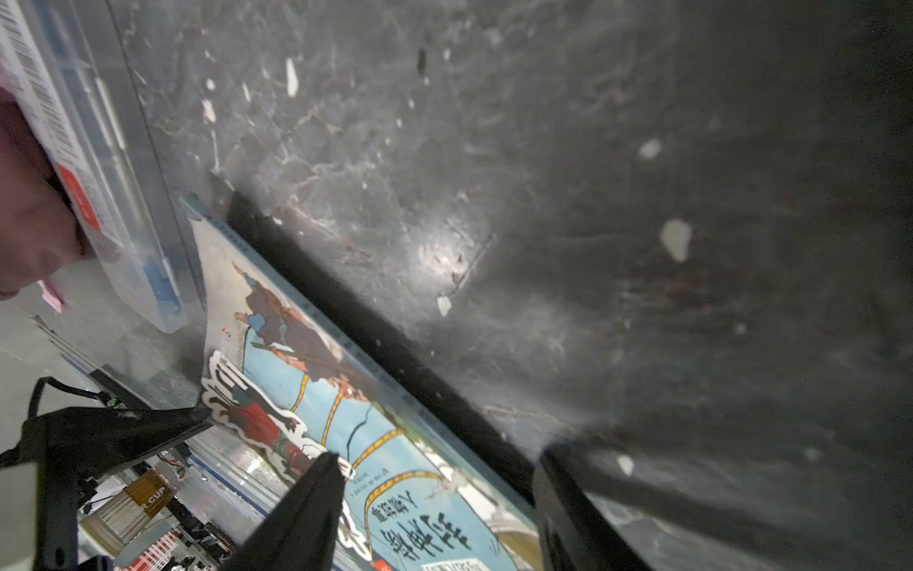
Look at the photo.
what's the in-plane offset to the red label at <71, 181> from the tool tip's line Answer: left: 13.5 centimetres and up: 6.6 centimetres
